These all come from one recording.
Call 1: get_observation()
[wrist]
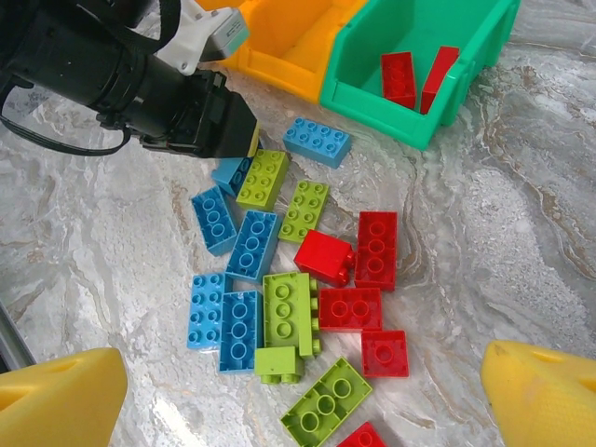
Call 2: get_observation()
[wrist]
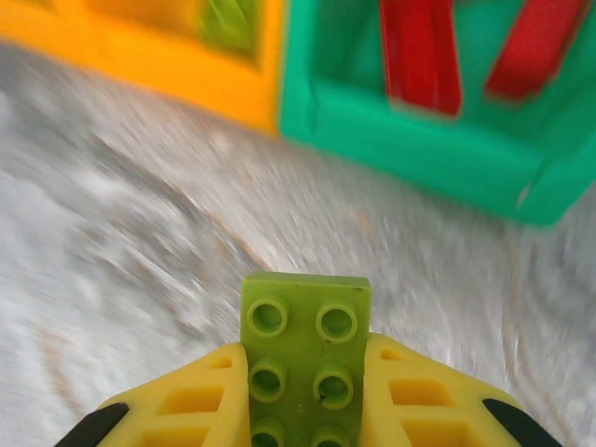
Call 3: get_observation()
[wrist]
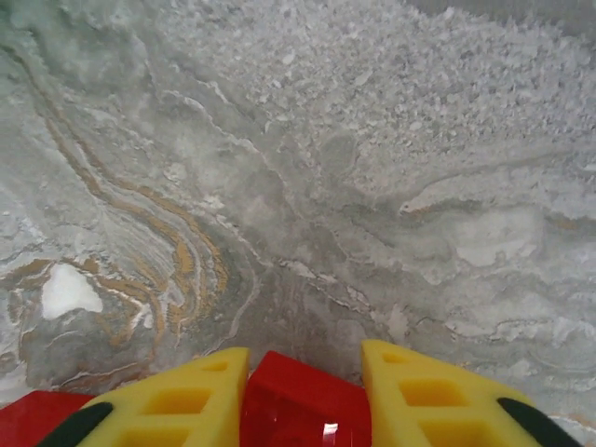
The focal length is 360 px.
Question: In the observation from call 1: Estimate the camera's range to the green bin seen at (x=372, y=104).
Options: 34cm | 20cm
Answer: 34cm

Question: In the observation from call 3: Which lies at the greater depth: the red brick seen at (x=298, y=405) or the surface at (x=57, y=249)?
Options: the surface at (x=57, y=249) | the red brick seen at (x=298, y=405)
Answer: the surface at (x=57, y=249)

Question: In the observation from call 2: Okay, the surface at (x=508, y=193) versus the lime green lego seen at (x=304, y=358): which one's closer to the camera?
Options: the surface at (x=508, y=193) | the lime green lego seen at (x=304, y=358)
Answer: the lime green lego seen at (x=304, y=358)

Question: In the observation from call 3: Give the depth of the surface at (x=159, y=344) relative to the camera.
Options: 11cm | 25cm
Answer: 11cm

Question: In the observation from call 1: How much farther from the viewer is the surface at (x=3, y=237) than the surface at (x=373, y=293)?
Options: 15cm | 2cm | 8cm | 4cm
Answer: 15cm

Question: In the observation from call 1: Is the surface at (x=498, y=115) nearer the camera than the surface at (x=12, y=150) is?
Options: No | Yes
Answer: Yes

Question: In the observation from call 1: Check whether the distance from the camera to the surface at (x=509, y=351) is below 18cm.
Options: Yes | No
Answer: Yes

